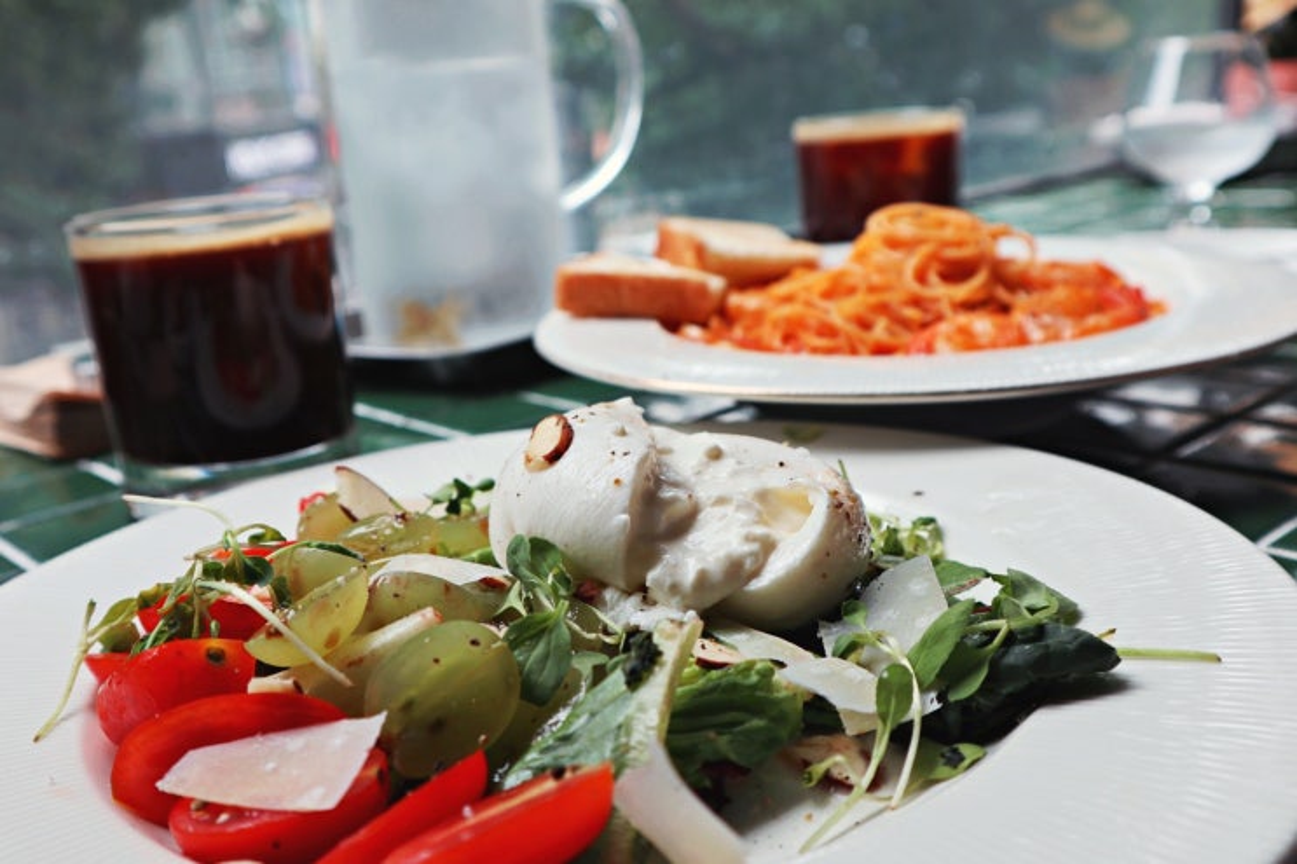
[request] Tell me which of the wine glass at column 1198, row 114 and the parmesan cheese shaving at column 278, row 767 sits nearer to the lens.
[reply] parmesan cheese shaving
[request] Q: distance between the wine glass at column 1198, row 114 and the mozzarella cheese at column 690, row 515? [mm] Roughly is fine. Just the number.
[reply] 670
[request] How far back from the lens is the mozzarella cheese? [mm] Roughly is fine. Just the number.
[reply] 448
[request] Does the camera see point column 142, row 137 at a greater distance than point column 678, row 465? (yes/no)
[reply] Yes.
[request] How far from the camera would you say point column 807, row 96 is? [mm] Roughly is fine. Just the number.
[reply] 1320
